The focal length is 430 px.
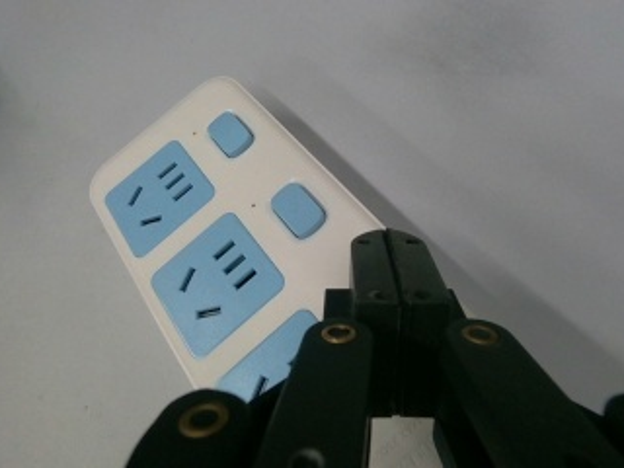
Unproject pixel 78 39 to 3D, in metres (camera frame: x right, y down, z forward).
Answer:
(-0.139, -0.116, 0.262)

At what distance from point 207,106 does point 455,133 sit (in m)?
0.093

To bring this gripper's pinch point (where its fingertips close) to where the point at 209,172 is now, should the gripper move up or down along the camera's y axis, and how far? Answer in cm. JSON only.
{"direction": "up", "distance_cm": 2.7}

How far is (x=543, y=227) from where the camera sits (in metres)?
0.133

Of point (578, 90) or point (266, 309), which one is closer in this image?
point (266, 309)

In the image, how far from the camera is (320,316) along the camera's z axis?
0.375ft

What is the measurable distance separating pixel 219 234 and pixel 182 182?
28 millimetres

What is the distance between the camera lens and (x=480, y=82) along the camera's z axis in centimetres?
16.1

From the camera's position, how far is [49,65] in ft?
0.858

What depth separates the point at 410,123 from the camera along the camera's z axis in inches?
6.47

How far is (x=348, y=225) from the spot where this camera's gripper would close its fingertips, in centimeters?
1.6

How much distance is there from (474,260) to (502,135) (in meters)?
0.049

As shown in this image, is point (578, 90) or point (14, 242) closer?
point (578, 90)

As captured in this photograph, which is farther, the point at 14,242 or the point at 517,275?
the point at 14,242

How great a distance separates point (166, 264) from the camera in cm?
13.8

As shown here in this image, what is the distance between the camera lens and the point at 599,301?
11.9 cm

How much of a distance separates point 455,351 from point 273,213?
0.080 metres

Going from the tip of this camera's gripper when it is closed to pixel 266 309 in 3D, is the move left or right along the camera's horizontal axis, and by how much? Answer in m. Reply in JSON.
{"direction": "left", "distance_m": 0.029}

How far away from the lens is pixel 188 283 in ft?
0.436

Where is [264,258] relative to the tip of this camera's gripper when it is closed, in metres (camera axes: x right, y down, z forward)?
(-0.030, 0.001, 0.016)

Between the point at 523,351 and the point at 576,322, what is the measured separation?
73mm

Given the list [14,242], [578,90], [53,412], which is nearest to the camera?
[578,90]

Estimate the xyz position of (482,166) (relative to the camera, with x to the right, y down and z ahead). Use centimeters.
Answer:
(6.1, -2.4, 14.8)

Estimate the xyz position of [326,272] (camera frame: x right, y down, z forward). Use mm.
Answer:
(4, 11, 119)

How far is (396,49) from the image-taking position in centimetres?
18.1

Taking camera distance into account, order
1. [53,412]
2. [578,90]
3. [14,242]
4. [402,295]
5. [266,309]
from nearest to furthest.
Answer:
[402,295], [266,309], [578,90], [53,412], [14,242]

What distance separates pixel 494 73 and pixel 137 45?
0.626 feet
